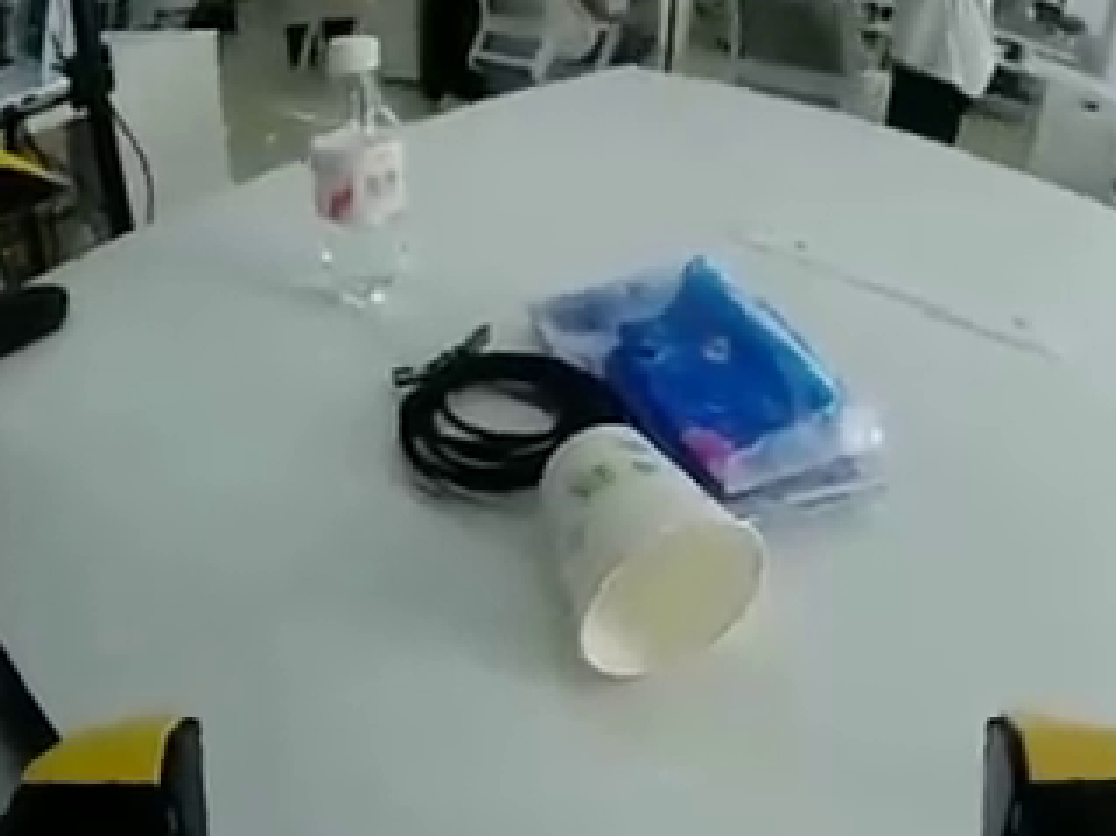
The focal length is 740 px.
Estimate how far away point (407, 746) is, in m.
0.24
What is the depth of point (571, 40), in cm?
277.4
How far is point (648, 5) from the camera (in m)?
3.44
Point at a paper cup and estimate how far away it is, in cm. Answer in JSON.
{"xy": [662, 571], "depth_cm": 24.7}
